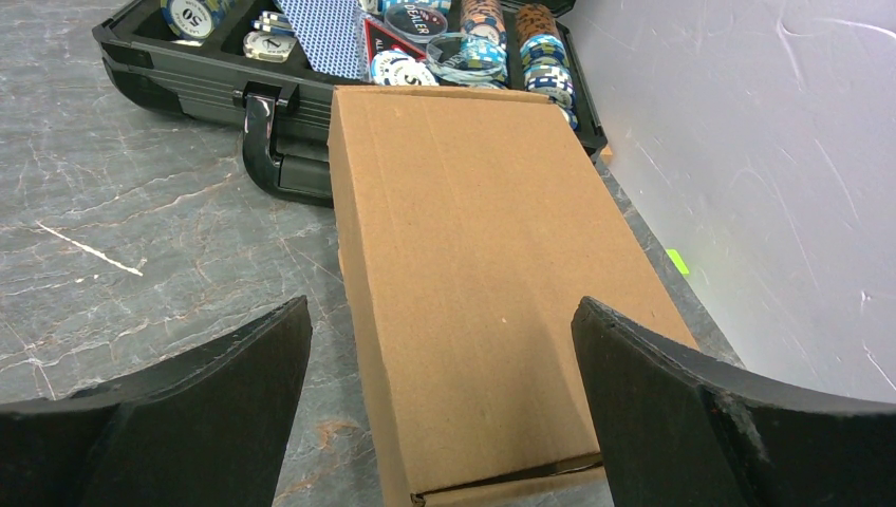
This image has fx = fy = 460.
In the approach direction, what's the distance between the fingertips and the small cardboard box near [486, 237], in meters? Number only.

0.046

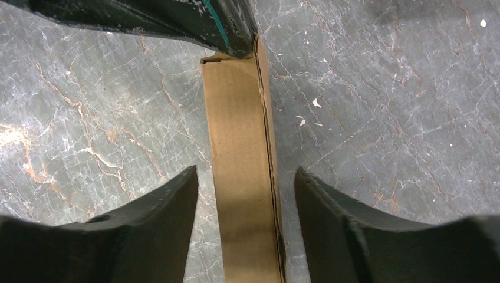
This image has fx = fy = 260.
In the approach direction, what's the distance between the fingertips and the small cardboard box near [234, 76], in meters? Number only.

0.024

